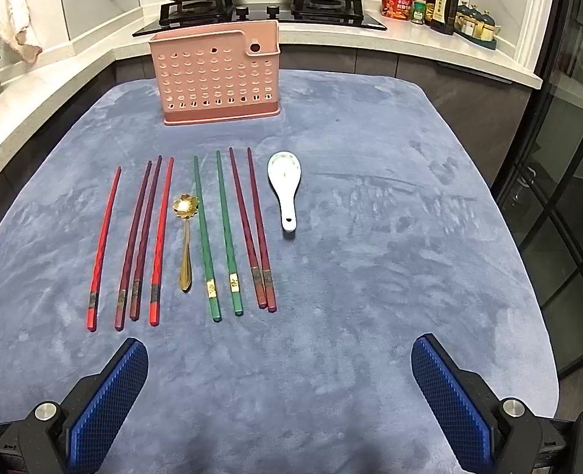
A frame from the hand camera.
Operator: Verify: the point at (286, 276) has smaller depth from the camera than the point at (80, 391). (Y/N)
Robot: N
Operator: Does the camera see the point at (342, 160) at a greater distance than the point at (227, 269)? (Y/N)
Robot: Y
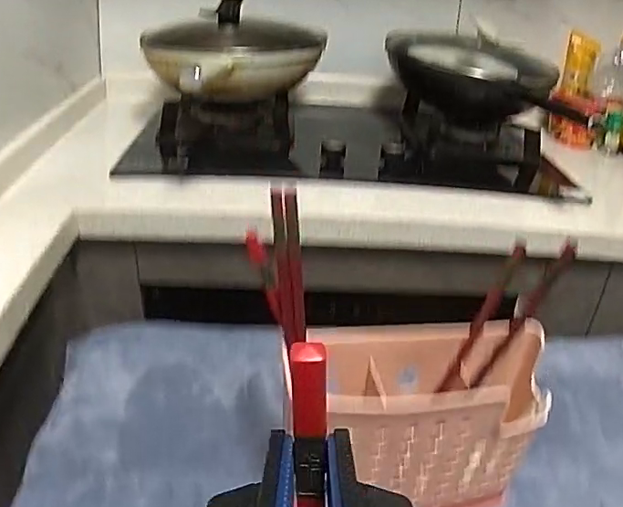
Operator: Verify: the point at (168, 416) has smaller depth from the camera than the point at (568, 359). (Y/N)
Robot: Y
Operator: Does the camera see the point at (189, 180) at a greater distance than the point at (530, 27)? (Y/N)
Robot: N
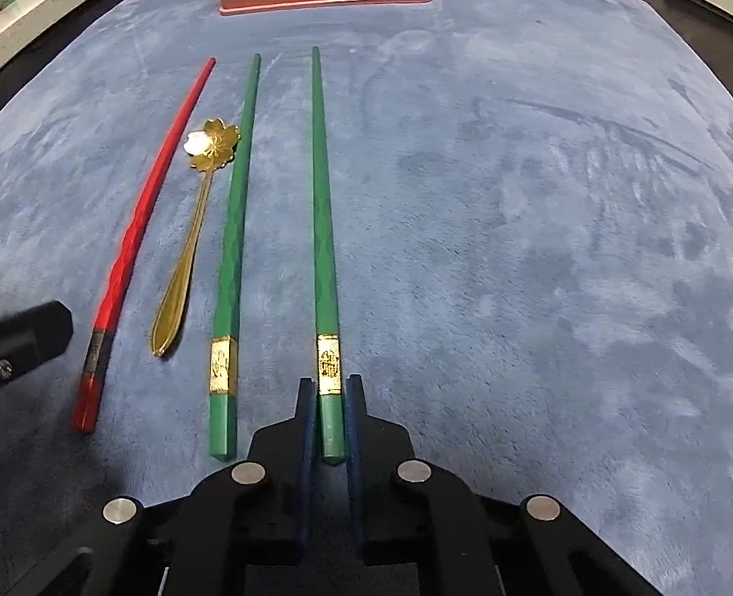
Operator: Verify: the point at (494, 412) has smaller depth from the camera than the point at (435, 35). (Y/N)
Robot: Y
Operator: Does the camera see the point at (224, 491) at a greater distance than the point at (467, 20)? (Y/N)
Robot: N
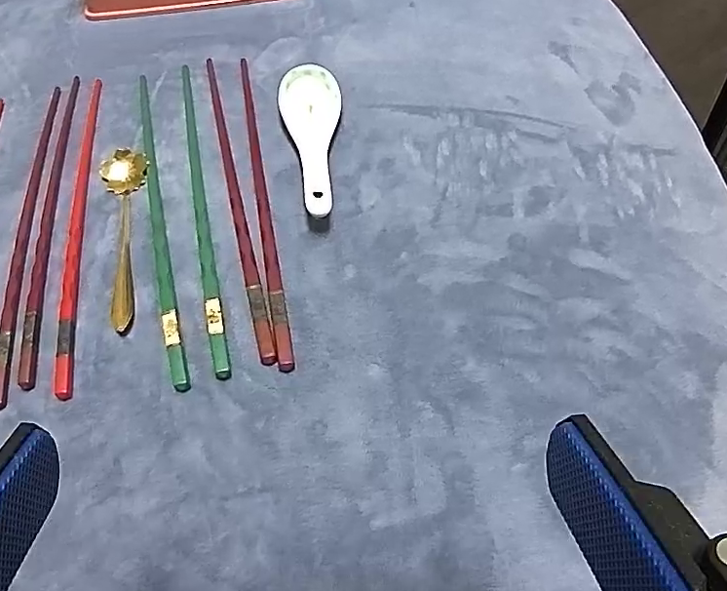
Operator: Verify: the point at (585, 150) has smaller depth from the camera than the point at (564, 566). (Y/N)
Robot: N
Operator: Does the camera see the point at (135, 516) at a greater distance than the point at (363, 139)? (Y/N)
Robot: N
